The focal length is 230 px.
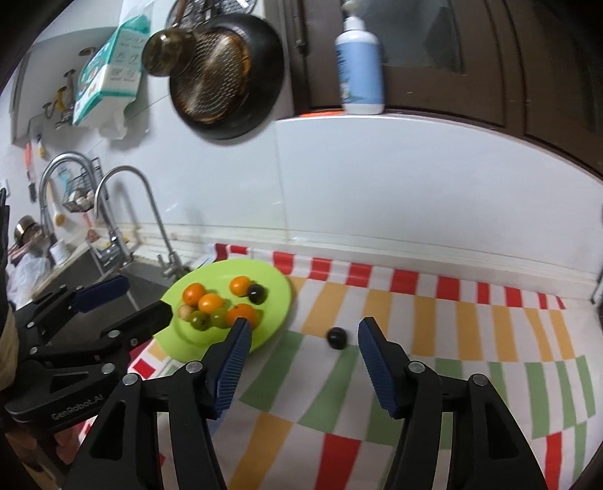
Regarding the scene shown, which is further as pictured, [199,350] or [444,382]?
[199,350]

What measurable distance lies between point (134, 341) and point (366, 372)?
0.229 metres

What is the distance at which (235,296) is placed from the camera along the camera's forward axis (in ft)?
1.159

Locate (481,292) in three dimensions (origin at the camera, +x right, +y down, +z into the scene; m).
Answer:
(0.286, 0.053, 0.294)

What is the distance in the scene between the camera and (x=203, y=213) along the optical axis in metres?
0.451

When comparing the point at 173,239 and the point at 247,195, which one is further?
the point at 173,239

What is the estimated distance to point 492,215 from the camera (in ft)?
0.854

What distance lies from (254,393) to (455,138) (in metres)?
0.398

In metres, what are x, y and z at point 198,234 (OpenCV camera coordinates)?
(-0.237, -0.056, 0.477)

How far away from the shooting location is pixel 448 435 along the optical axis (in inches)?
5.83

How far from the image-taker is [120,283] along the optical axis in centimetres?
15.3

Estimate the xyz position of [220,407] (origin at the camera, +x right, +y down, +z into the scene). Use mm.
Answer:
(-29, 50, 64)

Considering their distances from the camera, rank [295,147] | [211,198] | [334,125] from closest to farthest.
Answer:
[334,125], [295,147], [211,198]

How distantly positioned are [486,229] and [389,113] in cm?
23.2

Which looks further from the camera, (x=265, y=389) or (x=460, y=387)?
(x=265, y=389)

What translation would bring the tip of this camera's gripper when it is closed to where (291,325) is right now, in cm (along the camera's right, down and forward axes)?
(-2.0, 5.2, 17.5)

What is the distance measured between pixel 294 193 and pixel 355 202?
3.81 inches

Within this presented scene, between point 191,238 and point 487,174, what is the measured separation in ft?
1.895

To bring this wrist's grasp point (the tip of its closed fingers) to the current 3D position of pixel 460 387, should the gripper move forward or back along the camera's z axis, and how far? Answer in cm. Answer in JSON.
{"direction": "back", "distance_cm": 6.7}

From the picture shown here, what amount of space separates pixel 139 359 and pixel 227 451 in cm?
19.6

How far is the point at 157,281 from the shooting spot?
0.446m

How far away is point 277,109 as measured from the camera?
0.297 metres

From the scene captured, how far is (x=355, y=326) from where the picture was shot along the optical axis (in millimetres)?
293

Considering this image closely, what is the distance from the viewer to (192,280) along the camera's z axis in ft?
1.241

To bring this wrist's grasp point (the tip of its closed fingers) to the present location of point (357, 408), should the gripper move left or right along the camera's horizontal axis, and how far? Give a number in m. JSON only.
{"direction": "right", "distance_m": 0.053}

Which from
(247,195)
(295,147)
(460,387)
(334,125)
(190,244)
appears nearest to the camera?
(460,387)

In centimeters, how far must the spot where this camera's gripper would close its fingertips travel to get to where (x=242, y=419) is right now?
15.9
